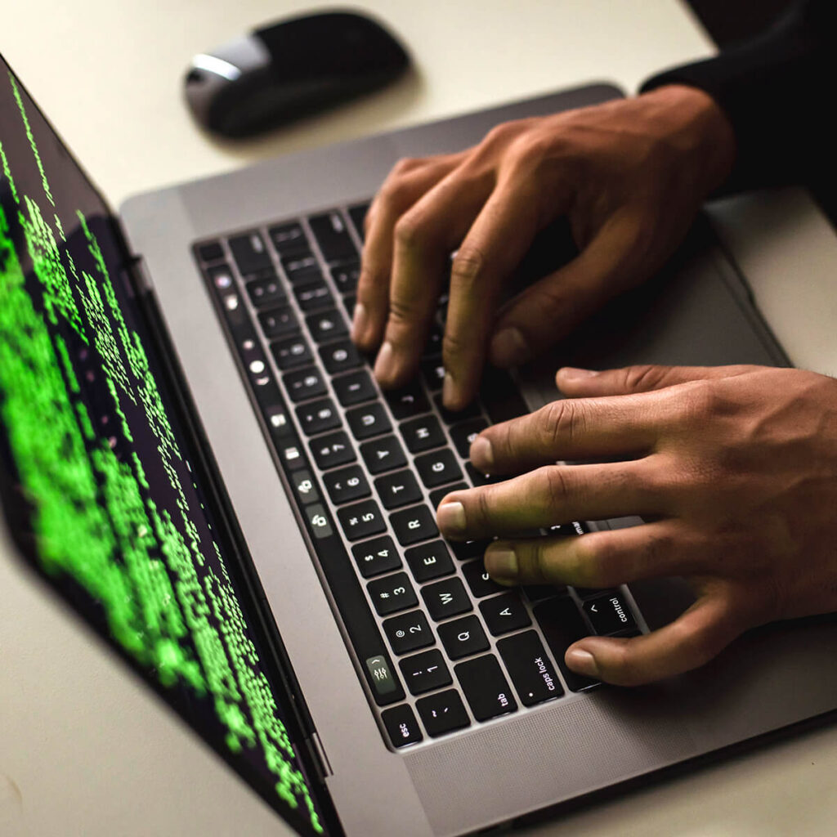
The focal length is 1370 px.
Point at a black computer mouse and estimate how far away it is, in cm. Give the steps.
Location: (291, 72)
Edge pixels: (187, 100), (396, 42)
Size in the image = √((396 - 187)² + (100 - 42)²) = 217 px
Actual size ≈ 10.8 cm
Distance from the camera = focal length · actual size / size in the image = 1370 · 10.8 / 217 = 68.2 cm
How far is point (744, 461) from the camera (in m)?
0.531
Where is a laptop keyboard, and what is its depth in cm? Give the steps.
Location: (390, 492)
Edge pixels: (252, 233), (508, 713)
Size in the image = √((508 - 252)² + (713 - 233)²) = 544 px
Actual size ≈ 22.5 cm
Distance from the camera = focal length · actual size / size in the image = 1370 · 22.5 / 544 = 56.7 cm
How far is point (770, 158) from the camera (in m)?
0.651
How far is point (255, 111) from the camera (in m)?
0.672
